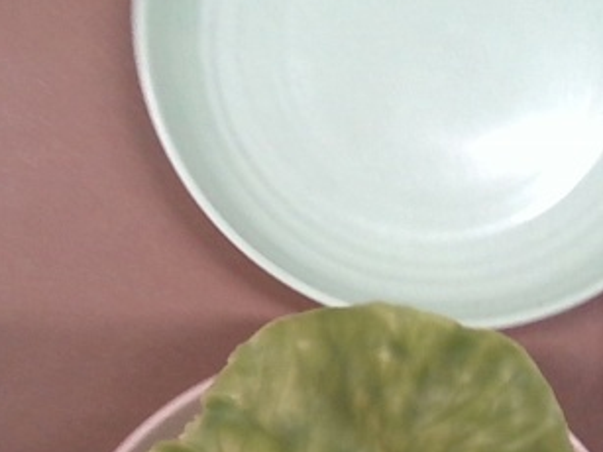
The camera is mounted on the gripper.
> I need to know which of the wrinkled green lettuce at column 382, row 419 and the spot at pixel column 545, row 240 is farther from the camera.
the spot at pixel column 545, row 240
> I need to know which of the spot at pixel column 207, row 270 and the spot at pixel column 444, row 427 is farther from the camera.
the spot at pixel column 207, row 270
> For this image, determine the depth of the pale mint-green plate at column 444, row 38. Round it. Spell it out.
twenty-six centimetres
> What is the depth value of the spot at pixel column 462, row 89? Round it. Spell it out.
twenty-six centimetres
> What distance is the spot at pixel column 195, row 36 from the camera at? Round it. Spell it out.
twenty-five centimetres
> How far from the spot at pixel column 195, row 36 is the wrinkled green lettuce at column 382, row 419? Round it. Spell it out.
fourteen centimetres
